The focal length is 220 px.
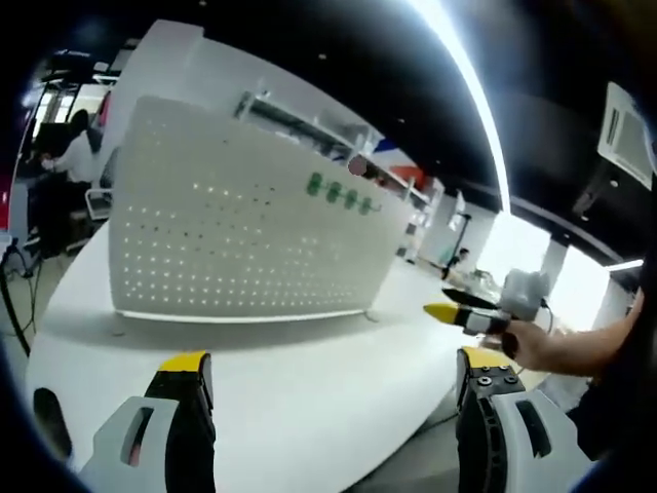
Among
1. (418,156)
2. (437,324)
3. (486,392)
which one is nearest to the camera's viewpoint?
(486,392)

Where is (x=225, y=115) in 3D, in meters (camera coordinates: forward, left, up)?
(0.249, 0.158, 0.201)

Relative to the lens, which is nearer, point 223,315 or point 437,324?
point 223,315

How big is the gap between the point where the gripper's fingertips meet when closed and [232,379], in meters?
0.264

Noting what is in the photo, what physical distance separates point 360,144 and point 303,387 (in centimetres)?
298.9

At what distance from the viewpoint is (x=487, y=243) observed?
14.391 ft

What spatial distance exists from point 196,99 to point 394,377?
9.646 ft

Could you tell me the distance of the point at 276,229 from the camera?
0.388 m

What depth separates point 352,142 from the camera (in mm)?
2847

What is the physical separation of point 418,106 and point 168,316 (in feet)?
11.307

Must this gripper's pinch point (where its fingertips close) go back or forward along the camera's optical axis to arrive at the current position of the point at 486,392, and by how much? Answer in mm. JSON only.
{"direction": "back", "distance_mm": 69}

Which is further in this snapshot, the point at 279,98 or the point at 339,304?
the point at 279,98

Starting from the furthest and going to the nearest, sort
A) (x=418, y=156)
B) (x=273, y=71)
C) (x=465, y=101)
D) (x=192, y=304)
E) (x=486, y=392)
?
(x=418, y=156), (x=273, y=71), (x=465, y=101), (x=192, y=304), (x=486, y=392)

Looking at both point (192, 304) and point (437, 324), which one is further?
point (437, 324)

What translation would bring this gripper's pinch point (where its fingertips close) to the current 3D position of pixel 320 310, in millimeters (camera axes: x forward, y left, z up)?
(439, 28, -106)

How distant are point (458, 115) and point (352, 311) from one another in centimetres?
312.0

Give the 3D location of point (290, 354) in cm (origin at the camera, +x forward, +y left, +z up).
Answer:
(39.0, 8.3, -20.3)

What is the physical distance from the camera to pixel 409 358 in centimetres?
50.9

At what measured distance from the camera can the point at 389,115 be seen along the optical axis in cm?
299.9

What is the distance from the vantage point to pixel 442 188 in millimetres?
4752

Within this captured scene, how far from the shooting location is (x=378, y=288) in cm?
69.0

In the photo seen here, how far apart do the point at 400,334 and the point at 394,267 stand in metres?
1.030

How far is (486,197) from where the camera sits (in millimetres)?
4300

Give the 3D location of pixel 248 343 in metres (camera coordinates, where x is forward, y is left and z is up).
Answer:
(0.373, 0.160, -0.177)

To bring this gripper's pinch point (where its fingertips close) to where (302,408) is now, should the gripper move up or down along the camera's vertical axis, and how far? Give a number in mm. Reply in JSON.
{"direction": "down", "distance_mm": 196}

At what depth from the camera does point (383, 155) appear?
384.1cm

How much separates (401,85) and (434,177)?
3.098m
